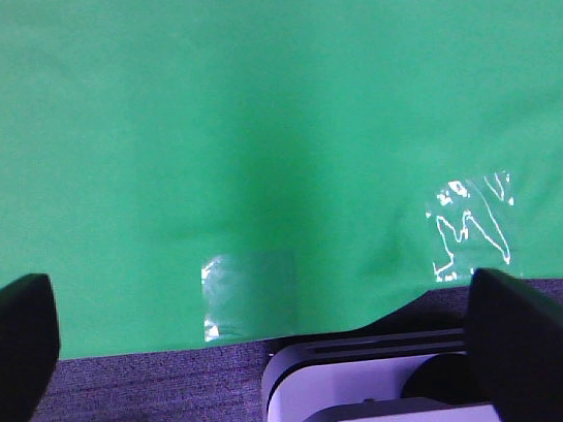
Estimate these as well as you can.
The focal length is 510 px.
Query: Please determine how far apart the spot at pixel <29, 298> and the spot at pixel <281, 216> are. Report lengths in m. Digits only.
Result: 0.232
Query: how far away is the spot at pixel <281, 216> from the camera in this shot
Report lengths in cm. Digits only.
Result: 33.1
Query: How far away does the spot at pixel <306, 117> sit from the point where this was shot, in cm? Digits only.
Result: 33.3
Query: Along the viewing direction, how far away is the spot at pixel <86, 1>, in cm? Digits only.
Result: 31.7
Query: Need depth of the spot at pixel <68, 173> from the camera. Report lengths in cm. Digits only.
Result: 31.7
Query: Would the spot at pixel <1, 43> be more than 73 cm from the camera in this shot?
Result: No.
